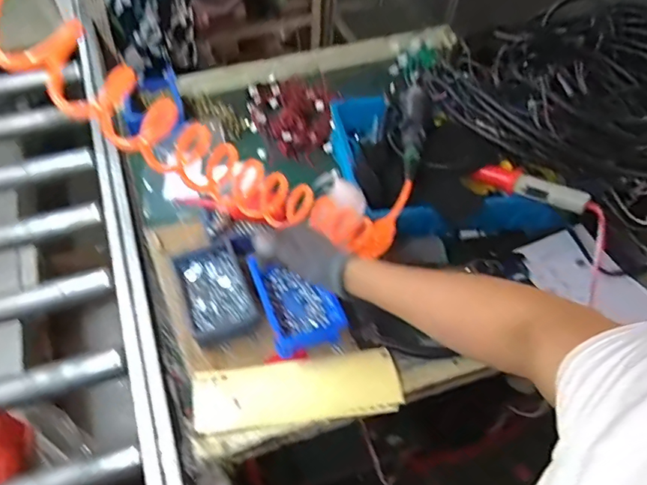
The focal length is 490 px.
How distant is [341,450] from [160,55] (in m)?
1.093

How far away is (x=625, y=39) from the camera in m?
0.999

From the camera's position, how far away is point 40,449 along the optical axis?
794mm

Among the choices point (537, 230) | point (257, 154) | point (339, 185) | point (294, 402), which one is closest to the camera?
point (294, 402)

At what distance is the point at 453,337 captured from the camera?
477mm

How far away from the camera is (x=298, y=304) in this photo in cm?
70.9

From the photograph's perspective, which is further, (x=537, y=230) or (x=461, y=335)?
(x=537, y=230)

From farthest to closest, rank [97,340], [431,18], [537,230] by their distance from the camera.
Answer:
[431,18], [97,340], [537,230]

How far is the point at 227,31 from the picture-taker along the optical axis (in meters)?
2.093

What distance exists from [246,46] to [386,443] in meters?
1.764

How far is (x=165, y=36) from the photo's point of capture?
132.7 centimetres

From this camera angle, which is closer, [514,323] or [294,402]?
[514,323]

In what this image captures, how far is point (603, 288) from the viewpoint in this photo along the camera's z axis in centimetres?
78.2

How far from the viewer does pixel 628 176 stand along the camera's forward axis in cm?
79.6

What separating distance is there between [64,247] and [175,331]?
0.931 metres

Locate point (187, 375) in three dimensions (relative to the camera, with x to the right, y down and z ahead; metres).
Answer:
(-0.186, 0.182, 0.642)

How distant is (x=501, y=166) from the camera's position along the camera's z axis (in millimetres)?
795

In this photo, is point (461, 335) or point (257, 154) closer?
point (461, 335)

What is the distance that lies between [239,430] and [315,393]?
109 mm

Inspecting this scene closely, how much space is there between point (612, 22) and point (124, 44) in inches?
42.96

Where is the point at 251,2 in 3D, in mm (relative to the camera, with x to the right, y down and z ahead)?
(-293, -955, 2020)

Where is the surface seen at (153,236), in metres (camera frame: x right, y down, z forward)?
(-0.273, -0.009, 0.768)

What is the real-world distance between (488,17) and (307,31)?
0.738 metres
